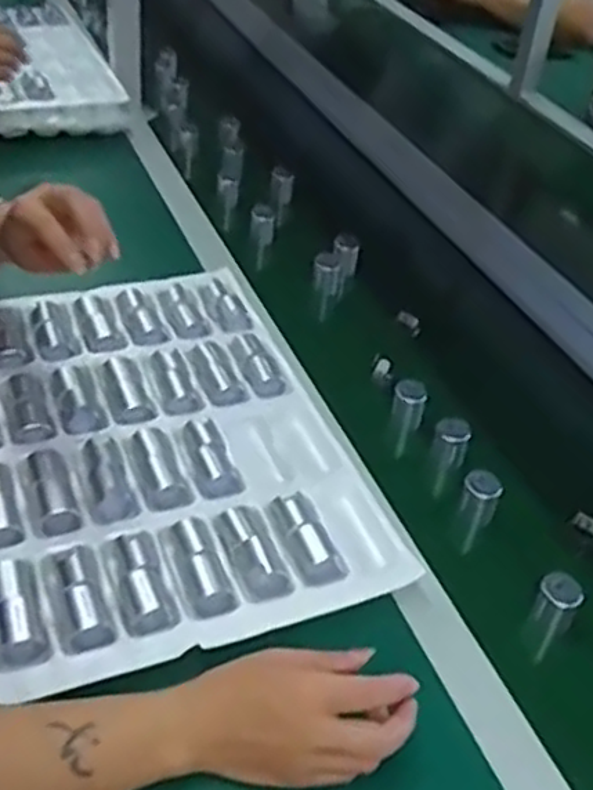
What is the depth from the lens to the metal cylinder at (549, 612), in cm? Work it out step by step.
Edges: (573, 577), (528, 655)
True size parallel to the image plane ~ 6.9 cm
Apparent size = sqrt((573 - 528)**2 + (655 - 577)**2) = 90 px
Focal length ~ 880 px
Distance from the camera = focal length * true size / apparent size = 880 * 6.9 / 90 = 67.5 cm
